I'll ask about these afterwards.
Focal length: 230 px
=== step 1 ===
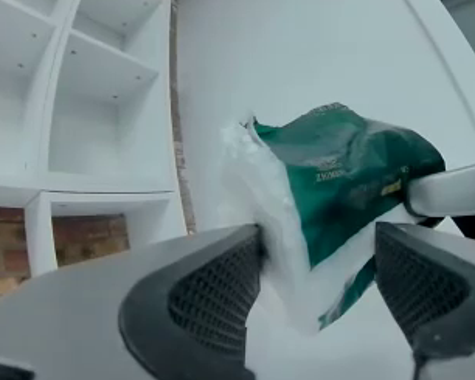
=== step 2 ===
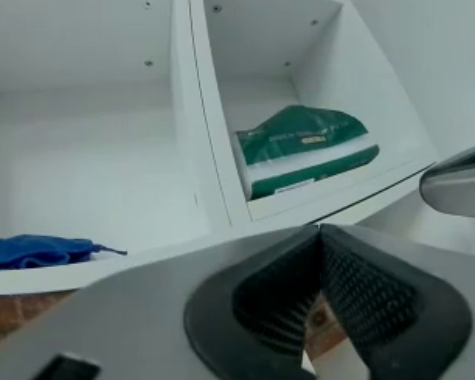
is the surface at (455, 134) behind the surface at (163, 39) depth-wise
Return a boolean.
true
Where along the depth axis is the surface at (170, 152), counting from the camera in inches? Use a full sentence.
Measured from the camera, the surface at (170, 152) is 17.3 inches away.
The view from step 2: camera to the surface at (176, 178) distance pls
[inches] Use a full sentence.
From the lens, the surface at (176, 178) is about 17.1 inches away.
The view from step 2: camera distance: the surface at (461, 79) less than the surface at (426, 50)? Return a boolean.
true
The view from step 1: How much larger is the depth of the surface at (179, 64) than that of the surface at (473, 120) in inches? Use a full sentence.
The additional distance from the camera to the surface at (179, 64), beyond the surface at (473, 120), is 27.6 inches.
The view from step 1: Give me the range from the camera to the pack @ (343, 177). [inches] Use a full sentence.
The range from the camera to the pack @ (343, 177) is 3.5 inches.
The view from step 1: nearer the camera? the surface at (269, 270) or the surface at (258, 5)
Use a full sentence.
Of the surface at (269, 270) and the surface at (258, 5), the shallower in depth is the surface at (269, 270).
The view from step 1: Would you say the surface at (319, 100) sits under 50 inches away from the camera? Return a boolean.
true
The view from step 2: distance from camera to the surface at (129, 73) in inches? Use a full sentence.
From the lens, the surface at (129, 73) is about 15.9 inches away.
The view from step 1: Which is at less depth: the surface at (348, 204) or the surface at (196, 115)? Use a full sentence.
Weighing the surface at (348, 204) against the surface at (196, 115) for camera distance, the nearer is the surface at (348, 204).
